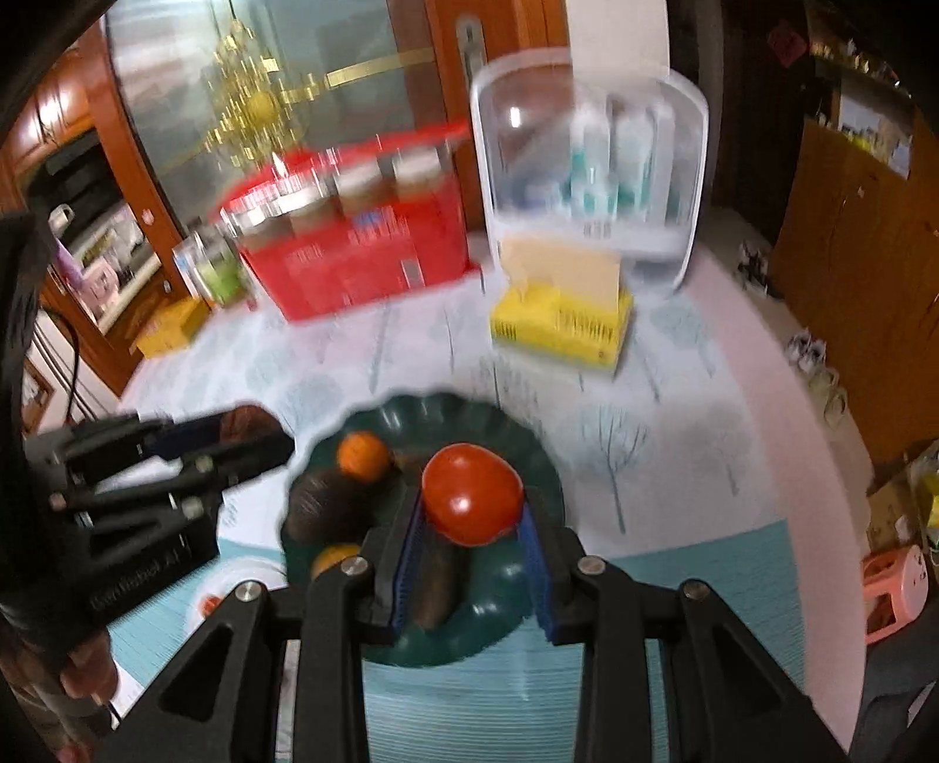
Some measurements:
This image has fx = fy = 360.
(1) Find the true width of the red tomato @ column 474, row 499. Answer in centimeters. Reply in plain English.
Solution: To fit around the red tomato @ column 474, row 499, the fingers should spread 3.2 cm.
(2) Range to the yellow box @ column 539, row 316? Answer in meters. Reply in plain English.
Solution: The yellow box @ column 539, row 316 has a depth from the camera of 0.334 m.
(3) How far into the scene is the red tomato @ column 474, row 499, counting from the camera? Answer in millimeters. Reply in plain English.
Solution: From the viewpoint of this photo, the red tomato @ column 474, row 499 is 105 mm away.
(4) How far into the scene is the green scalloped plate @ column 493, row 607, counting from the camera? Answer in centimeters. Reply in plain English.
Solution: From the lens, the green scalloped plate @ column 493, row 607 is about 22.5 cm away.
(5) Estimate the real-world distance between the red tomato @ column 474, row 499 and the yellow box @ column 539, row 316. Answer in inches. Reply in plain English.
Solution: distance from the red tomato @ column 474, row 499 to the yellow box @ column 539, row 316 is roughly 10.3 in
